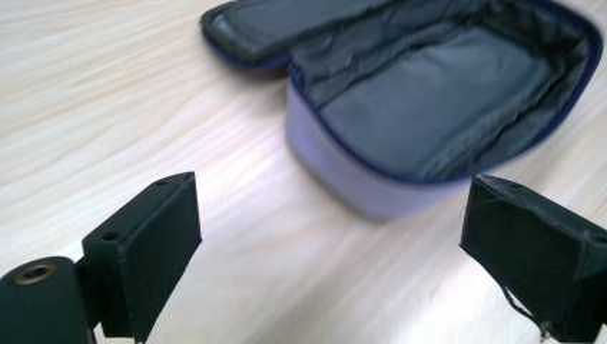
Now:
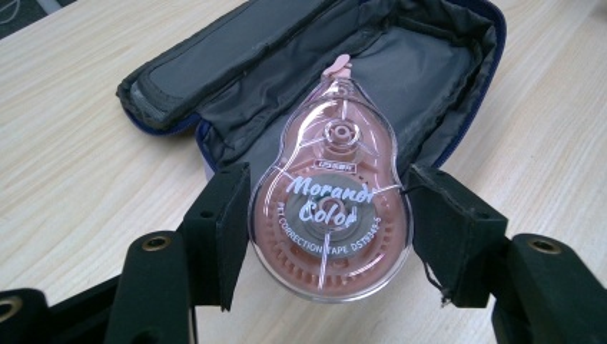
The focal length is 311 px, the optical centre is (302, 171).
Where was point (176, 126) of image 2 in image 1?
[266, 63]
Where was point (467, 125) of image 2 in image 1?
[561, 120]
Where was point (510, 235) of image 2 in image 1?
hidden
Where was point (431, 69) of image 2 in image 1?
[510, 71]
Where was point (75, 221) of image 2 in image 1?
[139, 133]
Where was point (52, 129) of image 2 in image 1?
[122, 43]
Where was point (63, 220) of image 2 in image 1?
[127, 130]
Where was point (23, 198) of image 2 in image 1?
[87, 100]
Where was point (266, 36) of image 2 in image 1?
[365, 0]
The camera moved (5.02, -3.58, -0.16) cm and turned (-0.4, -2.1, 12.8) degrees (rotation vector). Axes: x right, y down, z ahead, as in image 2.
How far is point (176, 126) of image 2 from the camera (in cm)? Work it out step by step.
In image 1: (266, 63)
Lens distortion: small
With the camera's turn undone = (266, 63) rotated by (0.4, 2.1, -12.8) degrees = (254, 70)
Disparity in x = 254 - 176 = 78 px
Pixels from centre = 254 - 302 = -48 px
Depth = (focal length * move right - pixels from centre * move ahead) / disparity = (311 * 5.02 - (-48) * (-0.16)) / 78 = (1561.22 - 7.68) / 78 = 1553.54 / 78 = 19.9 cm
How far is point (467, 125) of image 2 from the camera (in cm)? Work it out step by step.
In image 1: (561, 120)
Lens distortion: small
With the camera's turn undone = (561, 120) rotated by (0.4, 2.1, -12.8) degrees = (563, 57)
Disparity in x = 563 - 467 = 96 px
Pixels from centre = 563 - 302 = 261 px
Depth = (focal length * move right - pixels from centre * move ahead) / disparity = (311 * 5.02 - 261 * (-0.16)) / 96 = (1561.22 - (-41.76)) / 96 = 1602.98 / 96 = 16.7 cm
